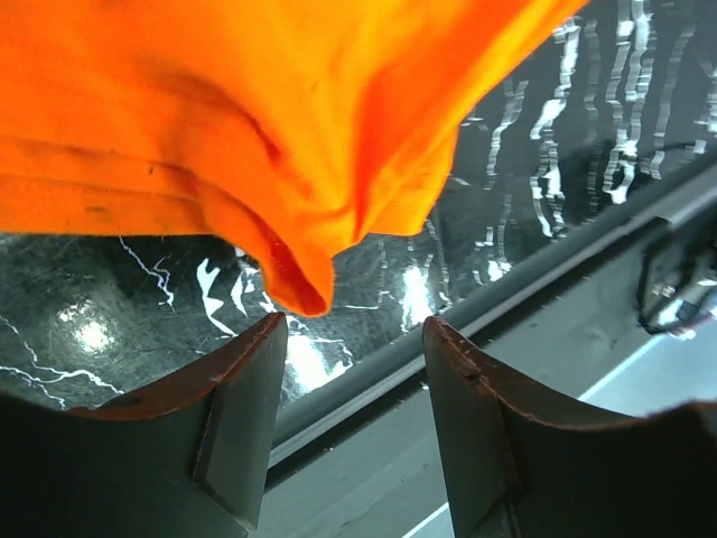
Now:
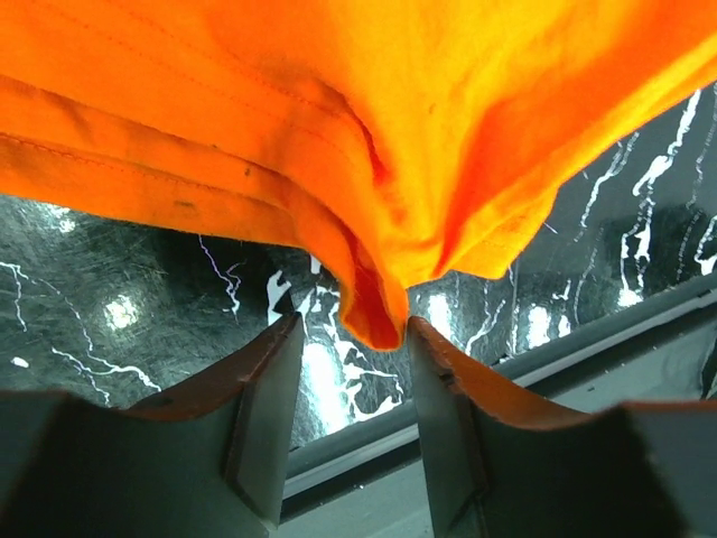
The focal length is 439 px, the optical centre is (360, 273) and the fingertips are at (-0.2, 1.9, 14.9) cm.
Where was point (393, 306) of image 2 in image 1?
[314, 273]
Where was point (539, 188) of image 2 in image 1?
[425, 145]
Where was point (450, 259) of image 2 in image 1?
[365, 223]
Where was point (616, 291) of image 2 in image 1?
[539, 231]
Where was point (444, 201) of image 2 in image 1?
[347, 170]
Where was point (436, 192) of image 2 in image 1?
[337, 163]
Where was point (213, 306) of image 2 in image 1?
[148, 301]
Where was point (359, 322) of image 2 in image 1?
[287, 294]
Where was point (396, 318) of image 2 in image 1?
[317, 285]
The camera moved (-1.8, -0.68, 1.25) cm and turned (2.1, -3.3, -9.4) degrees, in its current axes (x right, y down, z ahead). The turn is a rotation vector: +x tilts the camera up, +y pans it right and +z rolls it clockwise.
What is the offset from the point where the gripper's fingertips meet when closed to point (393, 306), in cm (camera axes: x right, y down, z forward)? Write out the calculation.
Same point in image 1: (314, 273)
Lens distortion: small
Without the rotation = (314, 273) rotated by (-2.1, 3.3, 9.4) degrees = (339, 284)
Parallax in x = 339 - 393 = -54 px
Pixels from centre = 339 - 360 = -21 px
Depth = (focal length * move right - pixels from centre * move ahead) / parallax = (439 * (-1.8) - (-21) * 1.25) / (-54) = (-790.2 - (-26.25)) / (-54) = -763.95 / (-54) = 14.1 cm
Right of the camera = (x - centre x) * depth / focal length = (393 - 360) * 14.1 / 439 = 1.1 cm
Down from the camera = (y - centre y) * depth / focal length = (306 - 273) * 14.1 / 439 = 1.1 cm
From the fingertips = (right, down, depth) - fingertips = (1.1, 1.1, 14.1) - (-0.2, 1.9, 14.9) = (1.3, -0.8, -0.8) cm
If I closed now, would that point be between the fingertips? maybe
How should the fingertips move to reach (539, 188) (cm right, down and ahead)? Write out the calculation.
Same point in image 1: (425, 145)
Lens distortion: small
Without the rotation = (425, 145) rotated by (-2.1, 3.3, 9.4) degrees = (469, 175)
Parallax in x = 469 - 539 = -70 px
Pixels from centre = 469 - 360 = 109 px
Depth = (focal length * move right - pixels from centre * move ahead) / parallax = (439 * (-1.8) - 109 * 1.25) / (-70) = (-790.2 - 136.25) / (-70) = -926.45 / (-70) = 13.2 cm
Right of the camera = (x - centre x) * depth / focal length = (539 - 360) * 13.2 / 439 = 5.4 cm
Down from the camera = (y - centre y) * depth / focal length = (188 - 273) * 13.2 / 439 = -2.6 cm
From the fingertips = (right, down, depth) - fingertips = (5.4, -2.6, 13.2) - (-0.2, 1.9, 14.9) = (5.6, -4.5, -1.7) cm
If I closed now, would that point be between the fingertips? no
